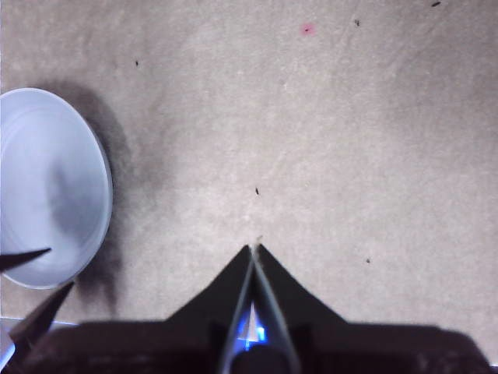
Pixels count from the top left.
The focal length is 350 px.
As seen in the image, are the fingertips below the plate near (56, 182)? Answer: Yes.
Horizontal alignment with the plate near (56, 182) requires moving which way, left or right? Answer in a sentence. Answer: It's left for the plate.
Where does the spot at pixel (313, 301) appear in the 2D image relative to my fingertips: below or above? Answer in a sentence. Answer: The spot at pixel (313, 301) appears below the fingertips in the 2D image.
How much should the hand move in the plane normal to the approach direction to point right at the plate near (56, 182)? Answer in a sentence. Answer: Move the gripper 21.2 centimetres to the left and 6.1 centimetres down.
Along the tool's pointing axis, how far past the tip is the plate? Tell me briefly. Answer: The plate: 23.9 centimetres.
